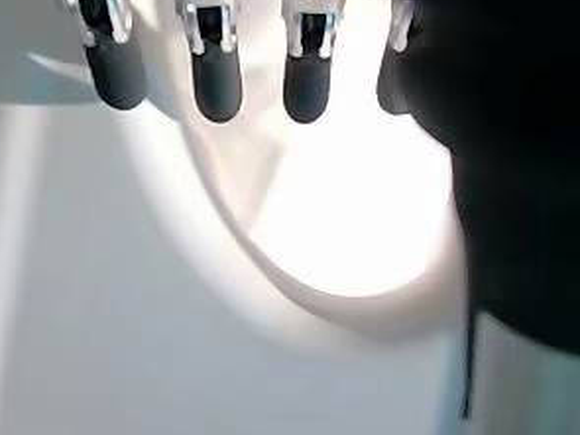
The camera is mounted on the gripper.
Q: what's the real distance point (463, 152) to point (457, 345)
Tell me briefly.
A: The distance of point (463, 152) from point (457, 345) is about 13.2 cm.
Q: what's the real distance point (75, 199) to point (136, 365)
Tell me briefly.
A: The distance of point (75, 199) from point (136, 365) is about 5.6 cm.
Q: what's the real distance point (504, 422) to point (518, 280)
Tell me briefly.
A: The distance of point (504, 422) from point (518, 280) is about 2.0 cm.
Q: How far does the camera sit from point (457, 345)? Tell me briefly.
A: Point (457, 345) appears at a camera distance of 18.3 cm.
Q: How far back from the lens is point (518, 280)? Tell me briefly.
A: From where the picture was taken, point (518, 280) is about 6.4 cm away.
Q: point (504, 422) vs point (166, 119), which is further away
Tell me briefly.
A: Between point (504, 422) and point (166, 119), the greater distance from the camera belongs to point (166, 119).
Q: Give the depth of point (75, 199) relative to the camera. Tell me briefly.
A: Looking through the camera, point (75, 199) is about 19.8 cm away.
